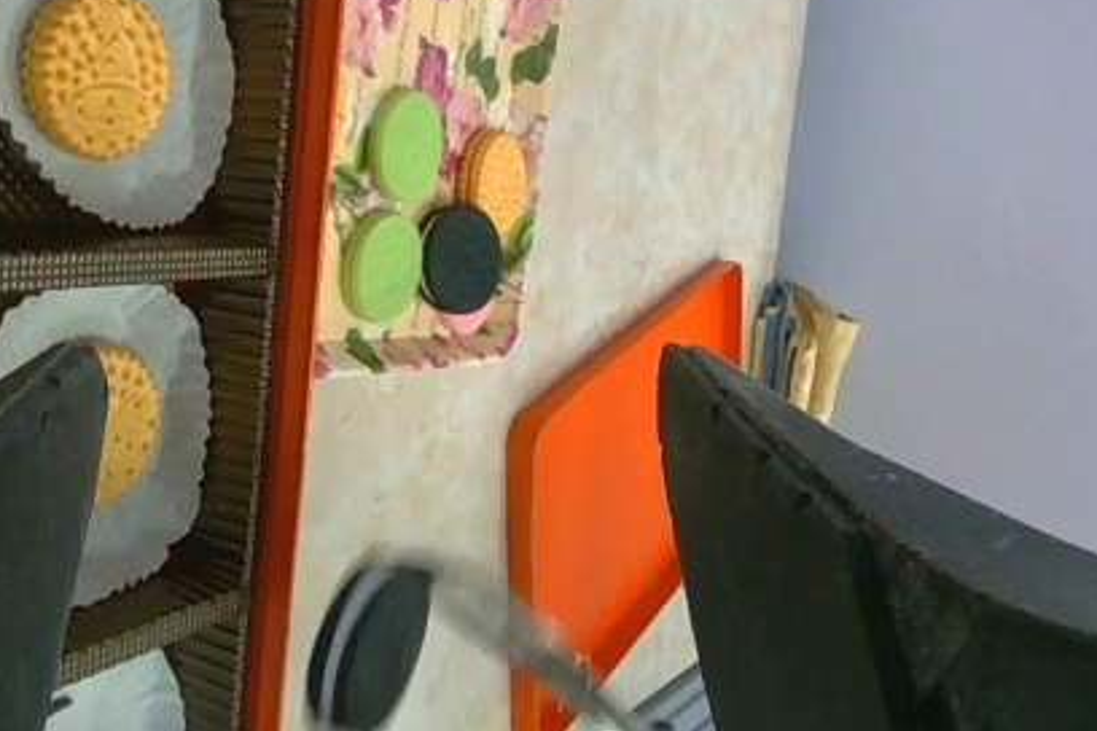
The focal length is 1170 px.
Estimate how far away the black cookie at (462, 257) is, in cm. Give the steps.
True size ≈ 4.6 cm
Endpoints: (462, 205), (462, 313)
Size in pixels = 313 − 205 = 108 px
Depth = focal length × true size ÷ size in pixels = 1170 × 4.6 ÷ 108 = 49.8 cm
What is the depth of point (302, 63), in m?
0.34
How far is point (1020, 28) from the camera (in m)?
0.92
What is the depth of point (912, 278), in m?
0.95
